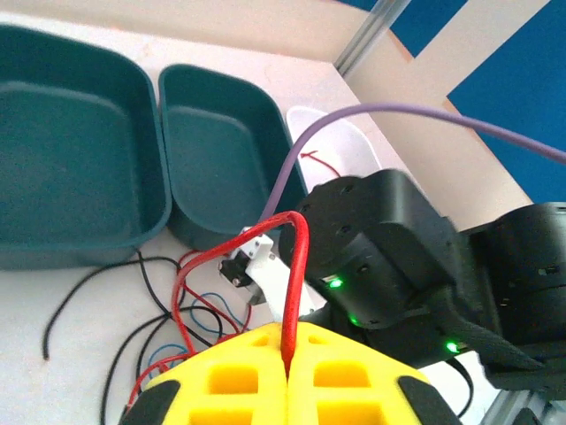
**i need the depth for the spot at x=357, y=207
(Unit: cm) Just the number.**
15.8

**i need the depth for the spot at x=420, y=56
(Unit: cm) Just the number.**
73.3

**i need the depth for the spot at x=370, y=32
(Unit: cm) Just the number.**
77.9

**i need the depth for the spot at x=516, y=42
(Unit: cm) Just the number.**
61.1

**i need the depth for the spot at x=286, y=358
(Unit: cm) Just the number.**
7.4

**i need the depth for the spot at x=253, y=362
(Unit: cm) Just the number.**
7.1

